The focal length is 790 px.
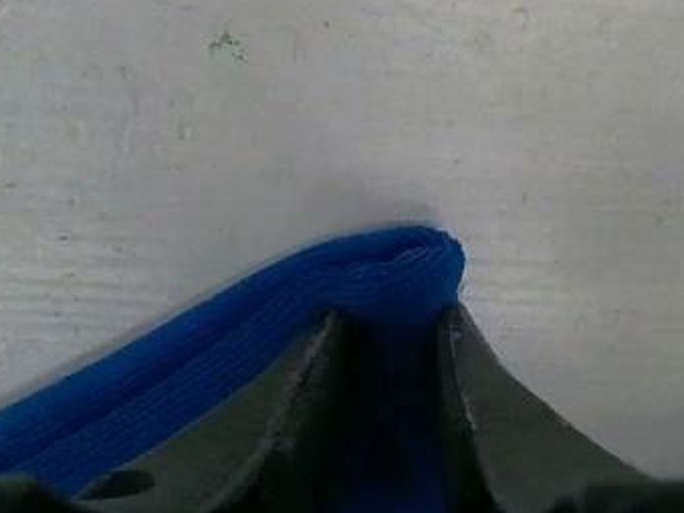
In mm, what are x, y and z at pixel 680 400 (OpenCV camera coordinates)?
(75, 32, 169)

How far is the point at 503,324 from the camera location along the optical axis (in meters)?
0.160

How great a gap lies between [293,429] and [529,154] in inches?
3.24

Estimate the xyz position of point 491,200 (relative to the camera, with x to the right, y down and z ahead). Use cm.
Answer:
(2.9, -1.1, 15.3)

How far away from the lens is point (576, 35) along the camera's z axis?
5.66 inches

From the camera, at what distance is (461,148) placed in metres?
0.149

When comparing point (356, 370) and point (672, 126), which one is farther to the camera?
point (672, 126)

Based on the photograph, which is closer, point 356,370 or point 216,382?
point 356,370

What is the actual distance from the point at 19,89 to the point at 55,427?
6.1cm

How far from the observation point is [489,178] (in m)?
0.151

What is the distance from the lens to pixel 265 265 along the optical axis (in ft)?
0.506

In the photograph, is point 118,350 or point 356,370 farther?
point 118,350

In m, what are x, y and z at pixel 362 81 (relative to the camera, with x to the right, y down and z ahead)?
(0.004, -0.032, 0.145)

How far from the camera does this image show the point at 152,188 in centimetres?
14.9

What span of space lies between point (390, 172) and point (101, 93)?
2.11 inches

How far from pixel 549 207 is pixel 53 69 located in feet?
0.313

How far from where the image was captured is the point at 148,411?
0.488 feet

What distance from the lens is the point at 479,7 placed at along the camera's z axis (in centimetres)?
14.1

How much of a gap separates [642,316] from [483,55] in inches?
2.57

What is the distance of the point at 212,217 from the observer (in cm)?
15.1

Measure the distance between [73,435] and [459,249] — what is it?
7.8 centimetres
